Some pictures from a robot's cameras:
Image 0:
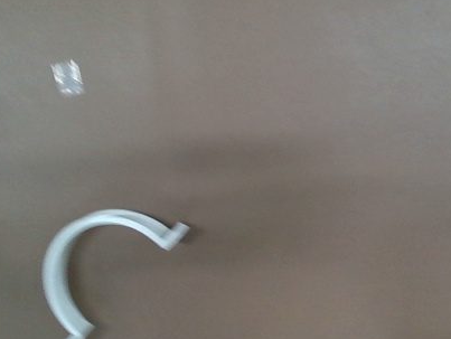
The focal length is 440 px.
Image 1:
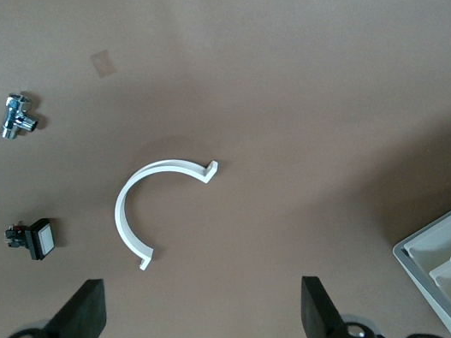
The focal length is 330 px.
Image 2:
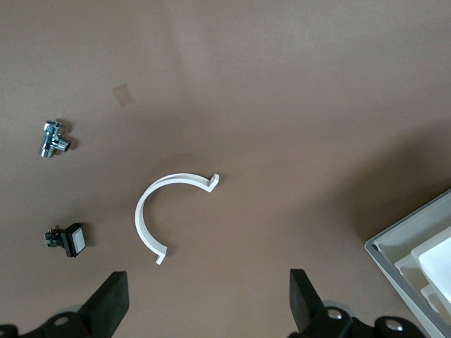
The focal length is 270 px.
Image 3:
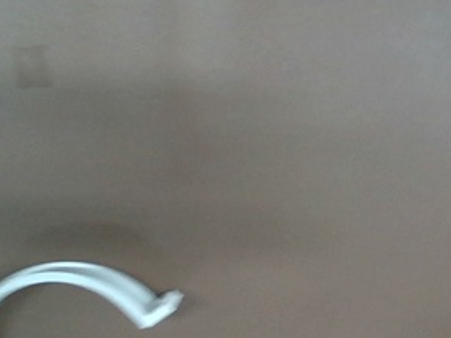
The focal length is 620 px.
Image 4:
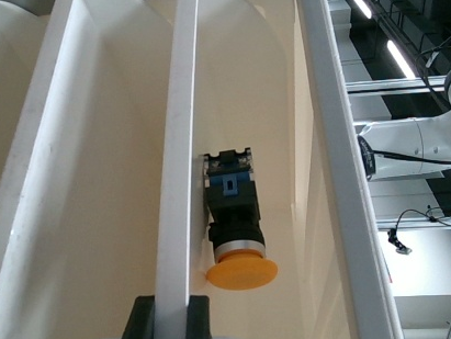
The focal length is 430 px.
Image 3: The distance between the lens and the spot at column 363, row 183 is 436mm.
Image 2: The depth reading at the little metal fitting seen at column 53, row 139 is 414mm.
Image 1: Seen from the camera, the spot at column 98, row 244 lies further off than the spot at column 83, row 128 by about 66mm.
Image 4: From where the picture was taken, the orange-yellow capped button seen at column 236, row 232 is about 222mm away.
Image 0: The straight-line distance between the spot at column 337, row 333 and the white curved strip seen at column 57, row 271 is 316mm.
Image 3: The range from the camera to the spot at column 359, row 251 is 446mm.
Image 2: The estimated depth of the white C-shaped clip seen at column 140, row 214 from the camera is 468mm.
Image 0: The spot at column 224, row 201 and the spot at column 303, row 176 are 86mm apart.
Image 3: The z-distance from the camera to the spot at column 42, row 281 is 463mm.
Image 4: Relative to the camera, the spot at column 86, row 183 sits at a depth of 216mm.
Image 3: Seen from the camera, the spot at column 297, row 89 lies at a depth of 428mm.
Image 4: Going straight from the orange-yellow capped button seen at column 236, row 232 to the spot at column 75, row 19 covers 145mm.
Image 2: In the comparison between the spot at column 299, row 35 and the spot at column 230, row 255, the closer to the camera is the spot at column 299, row 35.
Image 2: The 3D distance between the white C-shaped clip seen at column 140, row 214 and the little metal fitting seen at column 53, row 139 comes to 178mm.
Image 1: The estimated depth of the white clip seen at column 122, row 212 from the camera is 477mm.
